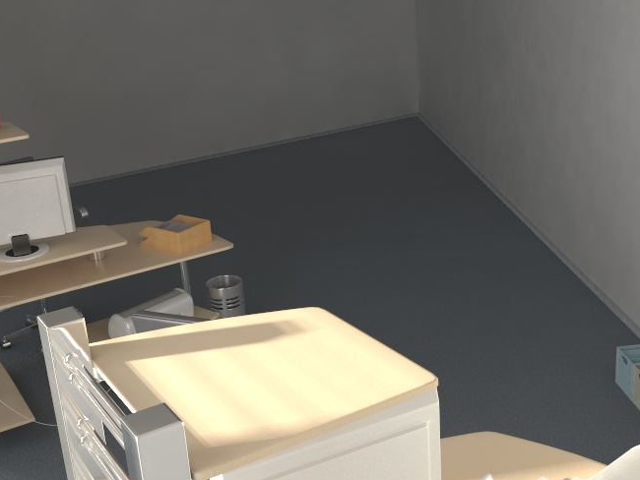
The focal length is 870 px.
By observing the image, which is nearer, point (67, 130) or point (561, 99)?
point (561, 99)

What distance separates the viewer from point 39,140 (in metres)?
8.35

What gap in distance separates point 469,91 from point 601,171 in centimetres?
312

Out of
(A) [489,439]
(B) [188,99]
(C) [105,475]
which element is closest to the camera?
(C) [105,475]

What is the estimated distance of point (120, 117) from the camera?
8721mm

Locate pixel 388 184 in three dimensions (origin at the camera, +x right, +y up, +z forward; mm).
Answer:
(621, 506, 7940)

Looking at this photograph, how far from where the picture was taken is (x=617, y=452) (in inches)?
150

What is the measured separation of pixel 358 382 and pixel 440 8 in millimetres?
7979

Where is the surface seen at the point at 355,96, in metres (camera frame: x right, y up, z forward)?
(0.42, 1.67, 10.16)

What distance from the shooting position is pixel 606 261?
523cm

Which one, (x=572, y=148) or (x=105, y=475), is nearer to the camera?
(x=105, y=475)

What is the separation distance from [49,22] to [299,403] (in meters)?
7.47

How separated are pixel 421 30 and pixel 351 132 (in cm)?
142

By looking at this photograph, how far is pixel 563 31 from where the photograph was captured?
18.3 feet

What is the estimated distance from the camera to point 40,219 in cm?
408

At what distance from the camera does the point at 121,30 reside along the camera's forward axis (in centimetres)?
851

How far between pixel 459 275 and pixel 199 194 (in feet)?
10.2

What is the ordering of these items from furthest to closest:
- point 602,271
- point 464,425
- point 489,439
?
point 602,271, point 464,425, point 489,439

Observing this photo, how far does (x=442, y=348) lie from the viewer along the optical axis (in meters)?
4.83

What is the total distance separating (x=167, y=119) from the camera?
8998 millimetres

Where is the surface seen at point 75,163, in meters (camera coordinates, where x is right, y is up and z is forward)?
(-2.42, 0.75, 8.60)

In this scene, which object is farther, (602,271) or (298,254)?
(298,254)

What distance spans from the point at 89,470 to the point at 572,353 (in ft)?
11.3
